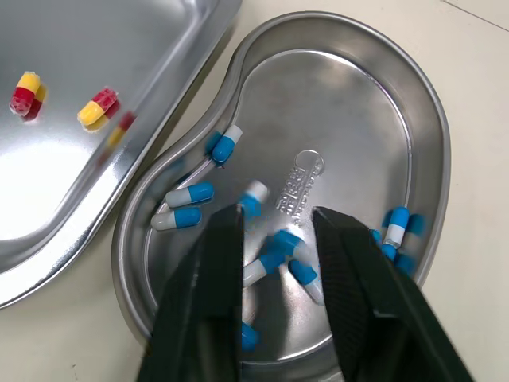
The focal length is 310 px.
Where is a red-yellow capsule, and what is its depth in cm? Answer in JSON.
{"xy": [24, 95], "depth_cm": 13.7}
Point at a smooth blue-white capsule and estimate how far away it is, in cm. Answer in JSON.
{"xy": [400, 215], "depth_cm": 14.7}
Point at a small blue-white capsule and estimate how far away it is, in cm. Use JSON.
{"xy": [225, 146], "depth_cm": 14.3}
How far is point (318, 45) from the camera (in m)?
0.169
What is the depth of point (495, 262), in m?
0.164
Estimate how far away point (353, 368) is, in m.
0.068
